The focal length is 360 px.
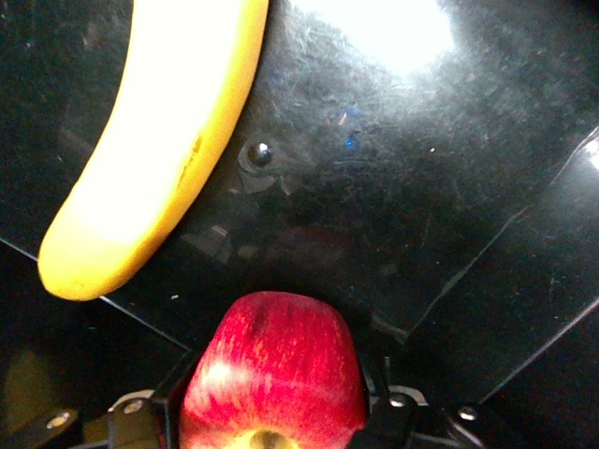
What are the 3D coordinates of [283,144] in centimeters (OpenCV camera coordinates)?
(-0.8, -3.4, 14.6)

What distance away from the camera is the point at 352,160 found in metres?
0.144

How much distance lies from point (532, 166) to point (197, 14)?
127 millimetres

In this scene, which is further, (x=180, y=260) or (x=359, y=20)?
(x=180, y=260)

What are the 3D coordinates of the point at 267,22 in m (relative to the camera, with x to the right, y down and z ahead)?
(-0.013, -0.075, 0.131)

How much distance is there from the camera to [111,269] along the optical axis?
14.0cm

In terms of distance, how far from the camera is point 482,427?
0.316 ft

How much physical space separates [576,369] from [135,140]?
20.3 cm

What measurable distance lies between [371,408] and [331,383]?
0.045 feet

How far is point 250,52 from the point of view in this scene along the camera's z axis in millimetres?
114

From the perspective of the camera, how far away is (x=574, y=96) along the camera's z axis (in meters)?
0.126

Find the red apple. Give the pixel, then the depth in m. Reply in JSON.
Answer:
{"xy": [270, 374], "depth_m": 0.108}

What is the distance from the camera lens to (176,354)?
0.186 metres

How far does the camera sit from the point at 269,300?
0.463ft

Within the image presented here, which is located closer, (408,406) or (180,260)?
(408,406)

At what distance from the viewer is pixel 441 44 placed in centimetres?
12.5

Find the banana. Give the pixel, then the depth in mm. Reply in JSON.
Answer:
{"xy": [159, 140], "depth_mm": 114}

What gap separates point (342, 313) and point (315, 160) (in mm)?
72

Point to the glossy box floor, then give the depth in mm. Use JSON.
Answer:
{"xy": [422, 187], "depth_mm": 144}

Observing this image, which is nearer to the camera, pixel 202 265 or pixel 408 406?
pixel 408 406
